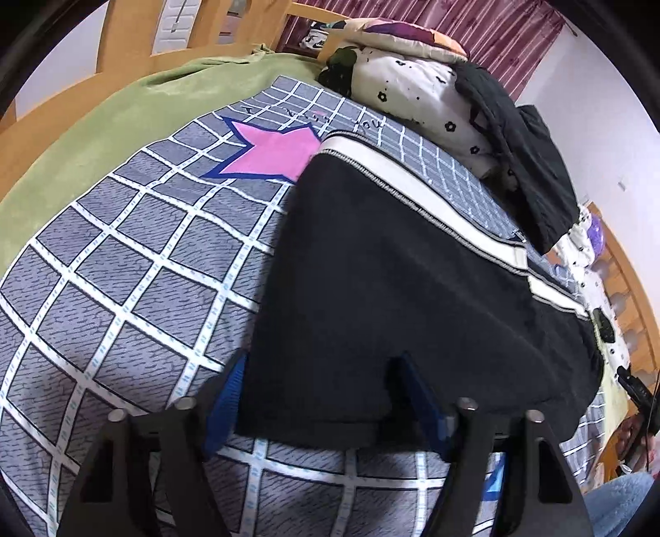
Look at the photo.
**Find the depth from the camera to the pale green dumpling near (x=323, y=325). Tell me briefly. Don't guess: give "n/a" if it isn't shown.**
n/a

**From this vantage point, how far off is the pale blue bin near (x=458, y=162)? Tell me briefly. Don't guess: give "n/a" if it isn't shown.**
n/a

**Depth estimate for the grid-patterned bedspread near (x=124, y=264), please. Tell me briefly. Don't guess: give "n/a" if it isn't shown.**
101 mm from the camera.

